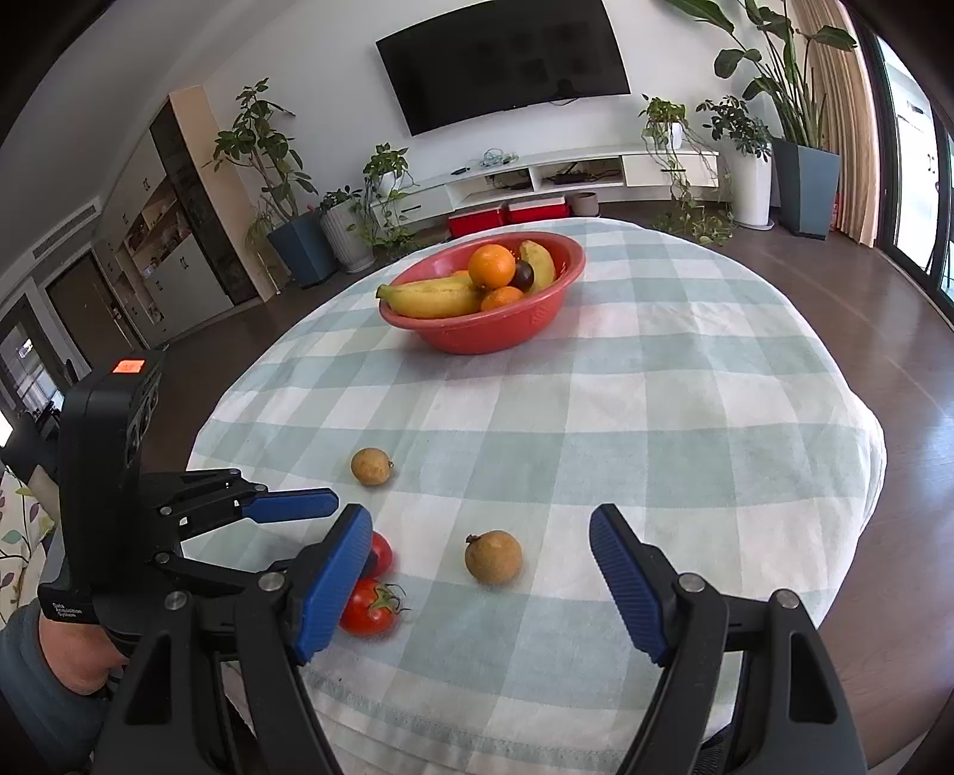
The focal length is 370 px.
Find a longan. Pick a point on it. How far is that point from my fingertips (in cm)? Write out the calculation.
Where the fingertips would meet: pixel (481, 514), depth ≈ 12.9 cm
Longan: pixel (493, 556), depth ≈ 15.8 cm
Forward = object depth - fingertip depth = 15.8 - 12.9 = 2.9 cm
Right of the fingertips ≈ 0.6 cm
Down from the fingertips ≈ 2.8 cm
Straight-line distance = sqrt(forward^2 + right^2 + down^2) = sqrt(2.9^2 + 0.6^2 + 2.8^2) = 4.1 cm
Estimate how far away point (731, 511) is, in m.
0.155
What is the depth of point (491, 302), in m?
0.273
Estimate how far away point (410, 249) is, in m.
2.020
